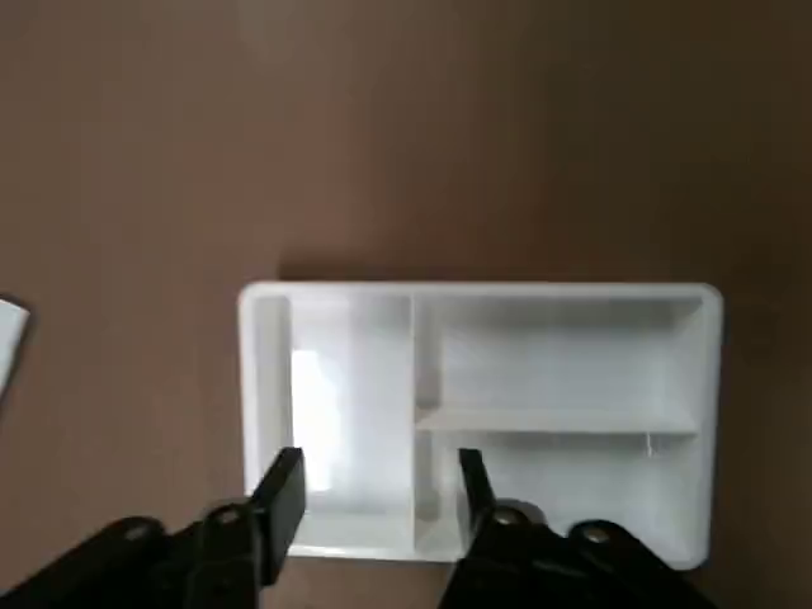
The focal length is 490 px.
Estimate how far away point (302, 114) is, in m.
0.27
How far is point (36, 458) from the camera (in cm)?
29.6
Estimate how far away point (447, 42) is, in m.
0.26
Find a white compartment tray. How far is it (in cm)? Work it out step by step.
Location: (558, 368)
Edge pixels: (244, 424), (716, 427)
Apparent span = √((716 − 244)² + (427 − 424)²) = 472 px
Physical span ≈ 23.8 cm
Depth = focal length × physical span ÷ apparent span = 490 × 23.8 ÷ 472 = 24.7 cm
